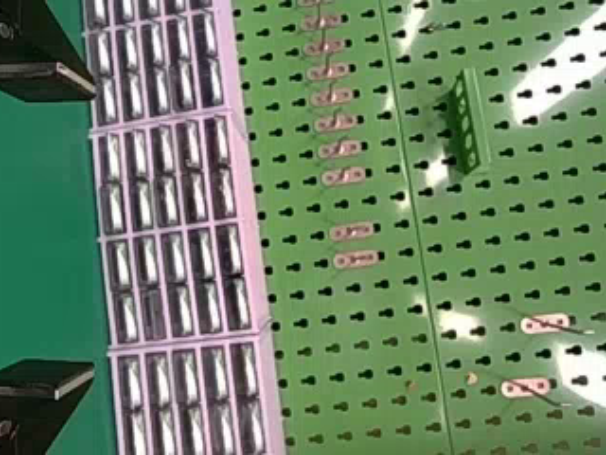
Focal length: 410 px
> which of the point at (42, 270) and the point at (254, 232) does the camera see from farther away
the point at (254, 232)
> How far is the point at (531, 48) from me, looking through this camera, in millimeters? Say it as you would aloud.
seven hundred forty-four millimetres
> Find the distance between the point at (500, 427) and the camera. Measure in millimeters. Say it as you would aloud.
six hundred eighty-six millimetres
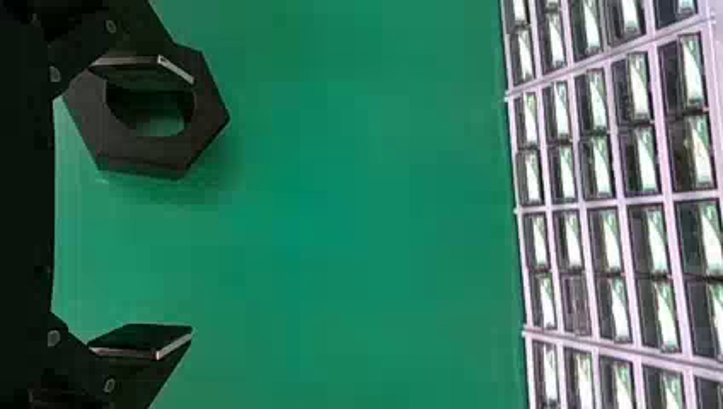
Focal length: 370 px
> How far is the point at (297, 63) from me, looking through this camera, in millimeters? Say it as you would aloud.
three hundred sixty-one millimetres
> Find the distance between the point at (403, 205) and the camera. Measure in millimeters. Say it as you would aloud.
four hundred fourteen millimetres
